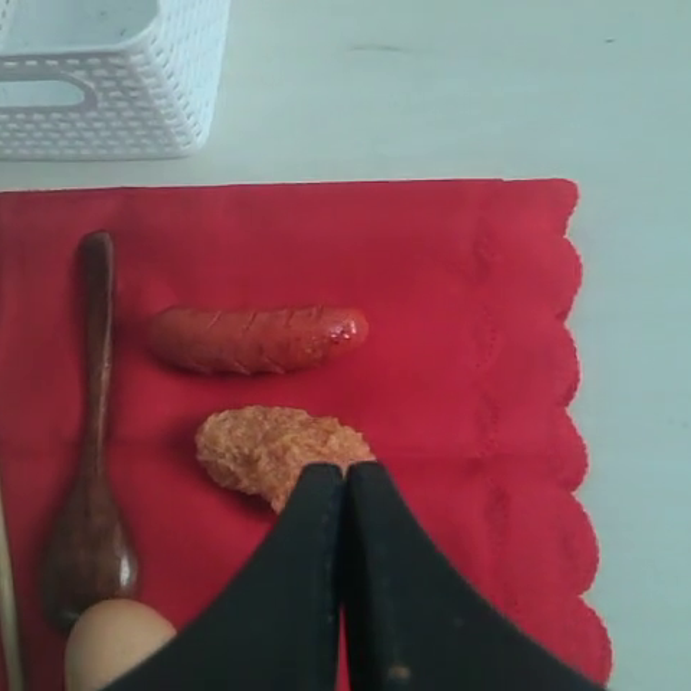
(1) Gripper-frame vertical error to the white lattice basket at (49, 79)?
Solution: Around 0.062 m up, I think.
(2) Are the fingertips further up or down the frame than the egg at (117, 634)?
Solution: The fingertips are further up in the frame.
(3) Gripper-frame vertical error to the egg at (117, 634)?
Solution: Around 0.118 m down, I think.
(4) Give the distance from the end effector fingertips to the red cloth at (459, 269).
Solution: The gap is 0.205 m.
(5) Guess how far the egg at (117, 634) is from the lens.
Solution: The depth is 0.252 m.
